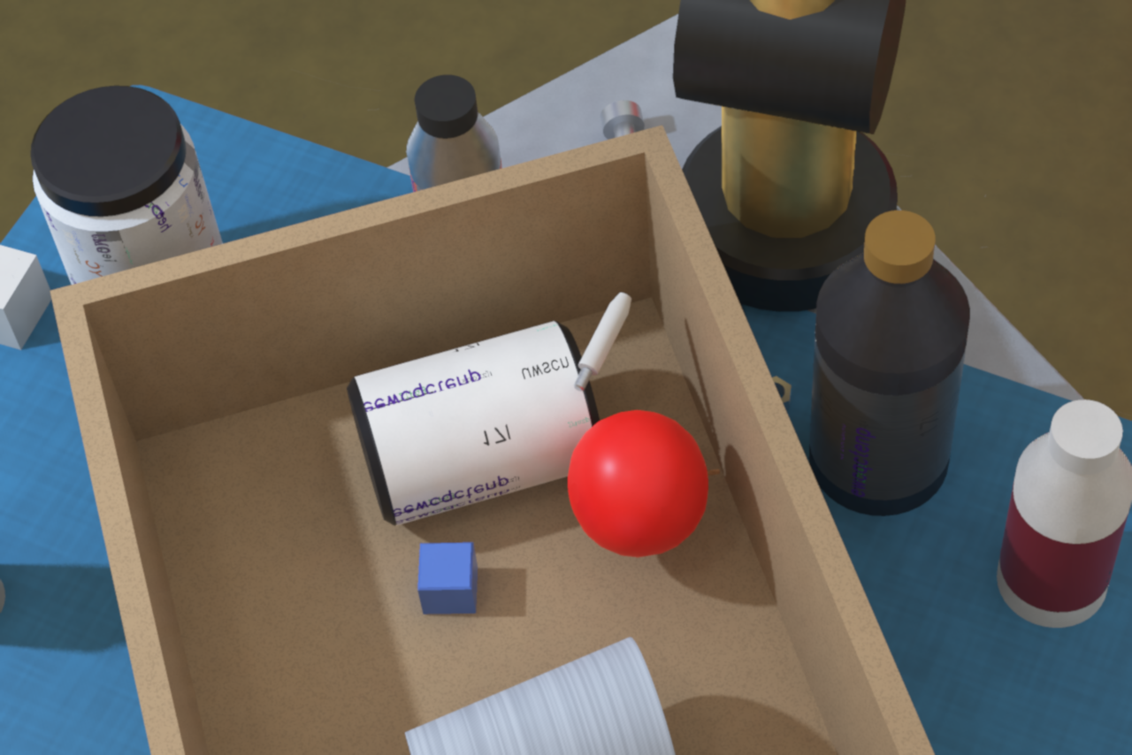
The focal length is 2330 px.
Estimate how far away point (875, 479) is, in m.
1.101
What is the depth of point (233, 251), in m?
1.091
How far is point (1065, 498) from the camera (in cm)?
100.8
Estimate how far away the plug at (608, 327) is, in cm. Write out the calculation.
Actual size ≈ 5.2 cm
Endpoints: (577, 389), (626, 294)
Size in the image = √((626 − 577)² + (389 − 294)²) = 107 px
Depth = focal length × actual size ÷ size in the image = 2330 × 5.2 ÷ 107 = 113.2 cm
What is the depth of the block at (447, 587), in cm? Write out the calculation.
Actual size ≈ 3.3 cm
Endpoints: (447, 543), (447, 613)
Size in the image = 613 − 543 = 70 px
Depth = focal length × actual size ÷ size in the image = 2330 × 3.3 ÷ 70 = 109.8 cm
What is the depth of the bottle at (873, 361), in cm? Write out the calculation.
Actual size ≈ 6.7 cm
Endpoints: (814, 358), (962, 367)
Size in the image = √((962 − 814)² + (367 − 358)²) = 148 px
Depth = focal length × actual size ÷ size in the image = 2330 × 6.7 ÷ 148 = 105.5 cm
